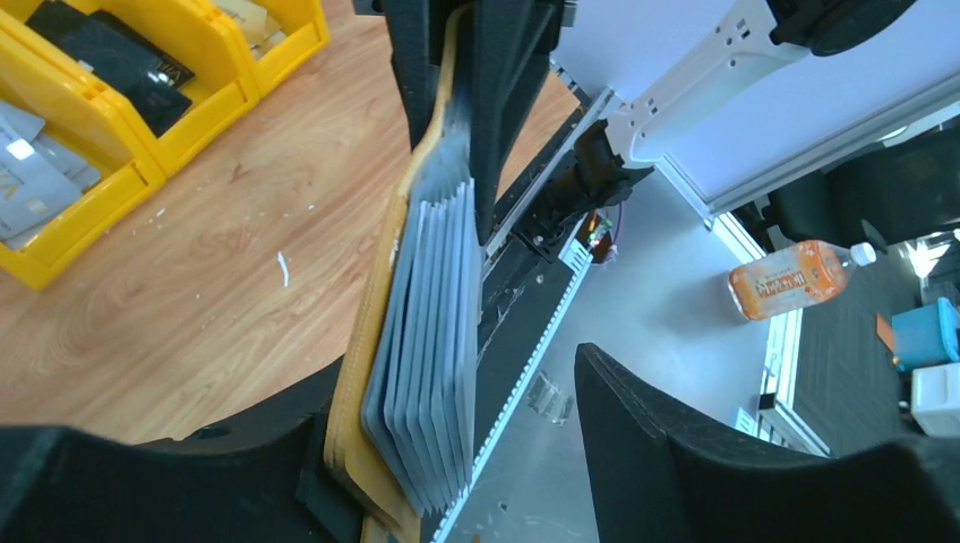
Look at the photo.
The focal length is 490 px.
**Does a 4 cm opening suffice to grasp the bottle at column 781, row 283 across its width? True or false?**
false

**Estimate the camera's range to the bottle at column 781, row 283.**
30.1 in

